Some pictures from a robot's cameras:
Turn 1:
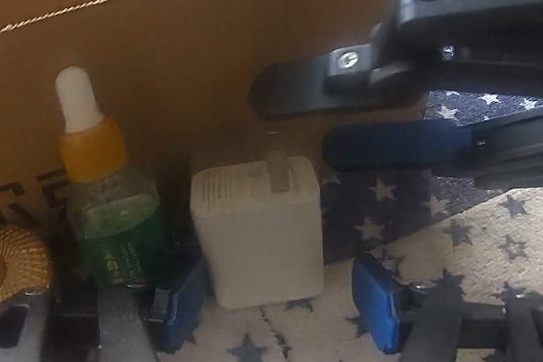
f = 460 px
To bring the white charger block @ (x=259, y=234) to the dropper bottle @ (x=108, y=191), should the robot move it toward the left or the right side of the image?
left
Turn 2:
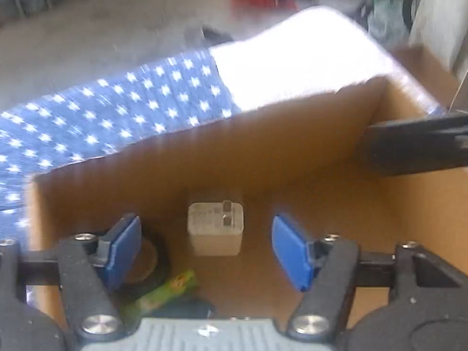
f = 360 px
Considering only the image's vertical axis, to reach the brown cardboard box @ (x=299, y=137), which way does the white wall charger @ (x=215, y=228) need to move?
up
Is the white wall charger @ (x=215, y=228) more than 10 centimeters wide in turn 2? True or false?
false
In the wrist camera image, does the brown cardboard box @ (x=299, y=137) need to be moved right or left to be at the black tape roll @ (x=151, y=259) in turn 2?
left
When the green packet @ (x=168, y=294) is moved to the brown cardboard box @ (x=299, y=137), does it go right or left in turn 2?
right
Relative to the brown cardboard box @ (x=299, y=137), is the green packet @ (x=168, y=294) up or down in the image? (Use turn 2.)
down
